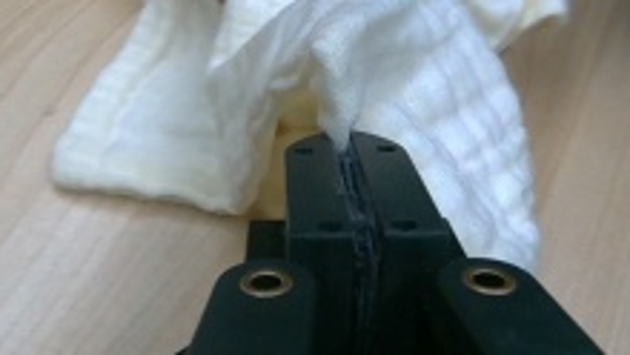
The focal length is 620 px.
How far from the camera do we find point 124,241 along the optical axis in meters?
0.175

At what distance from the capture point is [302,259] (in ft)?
0.271

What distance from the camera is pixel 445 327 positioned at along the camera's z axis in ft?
0.238

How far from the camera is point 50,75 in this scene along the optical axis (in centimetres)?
20.3

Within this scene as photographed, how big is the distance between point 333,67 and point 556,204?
130mm

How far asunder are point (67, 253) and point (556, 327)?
14.0 cm

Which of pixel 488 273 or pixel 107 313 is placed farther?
pixel 107 313

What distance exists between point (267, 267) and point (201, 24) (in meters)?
0.160

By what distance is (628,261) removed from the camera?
20.4 cm

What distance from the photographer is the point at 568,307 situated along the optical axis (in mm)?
189

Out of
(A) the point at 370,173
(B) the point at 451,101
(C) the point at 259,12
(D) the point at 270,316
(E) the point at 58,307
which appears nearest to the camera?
(D) the point at 270,316

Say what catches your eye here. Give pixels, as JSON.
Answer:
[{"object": "cloth", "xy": [376, 35]}]

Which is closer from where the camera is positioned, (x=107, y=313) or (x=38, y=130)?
(x=107, y=313)

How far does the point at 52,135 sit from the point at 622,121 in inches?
8.08

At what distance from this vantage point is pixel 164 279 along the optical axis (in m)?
0.171

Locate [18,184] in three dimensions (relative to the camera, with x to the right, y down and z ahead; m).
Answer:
(-0.087, 0.002, 0.178)

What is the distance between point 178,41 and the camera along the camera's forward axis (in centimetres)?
21.7

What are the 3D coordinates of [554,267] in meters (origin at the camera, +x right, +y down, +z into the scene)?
(0.075, 0.028, 0.197)
